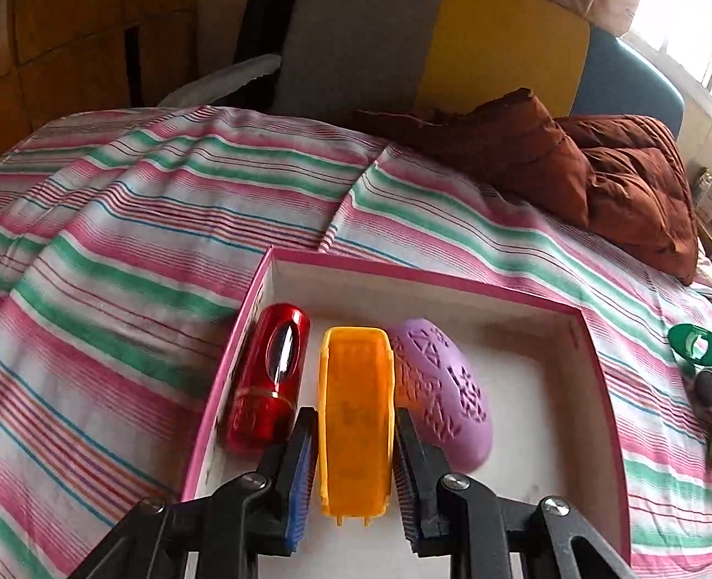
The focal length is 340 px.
- estimated depth of point [478, 452]: 0.116 metres
- the striped bedspread at [103, 295]/the red capsule at [269, 383] closer to camera: the red capsule
- less depth (the purple perforated shell at [443, 388] vs the pink-rimmed tray at [594, 361]): the purple perforated shell
- measured depth of point [135, 487]: 0.106 metres
- spatial distance point [275, 422] to the pink-rimmed tray at [594, 361]: 0.167 metres
- point [302, 84] range from camera: 0.776 metres
- depth of point [275, 422]: 0.114 metres
- point [121, 301] to the red capsule at [269, 383] dist: 0.125 metres
